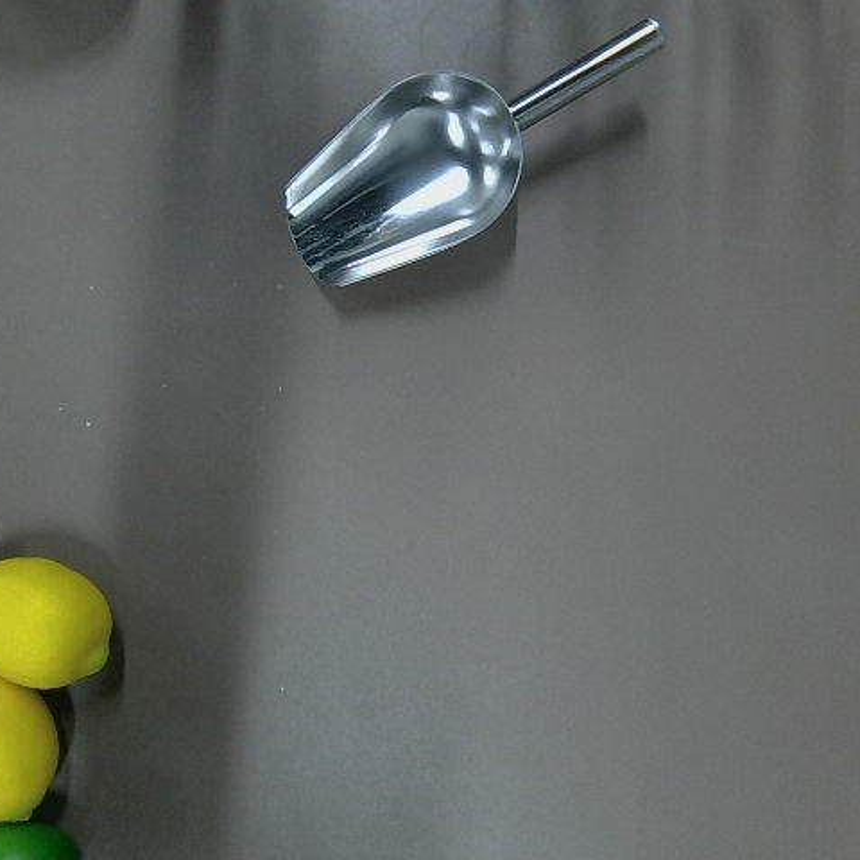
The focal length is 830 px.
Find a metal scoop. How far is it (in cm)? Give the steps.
Position in the image: (418, 174)
Edges: (433, 74), (513, 188)
Apparent span = √((513 − 433)² + (188 − 74)²) = 139 px
True span ≈ 8.0 cm
Depth = focal length × true span ÷ apparent span = 830 × 8.0 ÷ 139 = 47.8 cm
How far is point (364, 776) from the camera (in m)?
0.500
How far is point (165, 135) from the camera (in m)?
0.512
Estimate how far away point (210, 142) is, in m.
0.512
